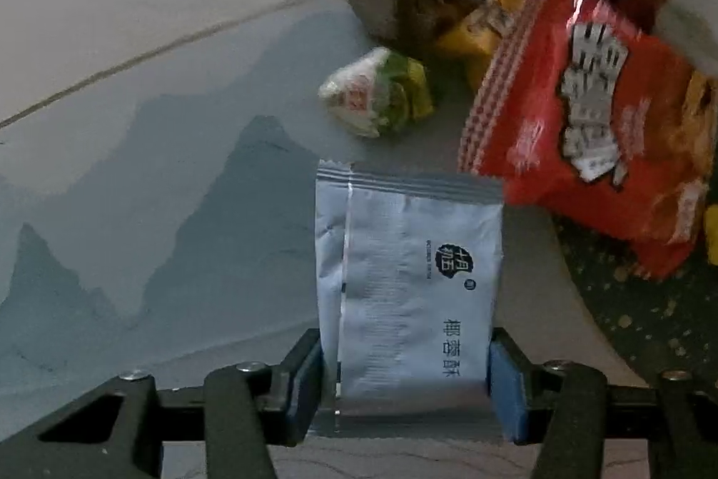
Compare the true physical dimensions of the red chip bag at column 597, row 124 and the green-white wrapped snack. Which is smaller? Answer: The green-white wrapped snack.
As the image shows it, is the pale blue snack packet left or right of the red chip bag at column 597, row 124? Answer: Left.
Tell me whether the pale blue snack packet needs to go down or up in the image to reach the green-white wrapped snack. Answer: Up.
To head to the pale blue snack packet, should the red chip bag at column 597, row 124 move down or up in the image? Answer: Down.
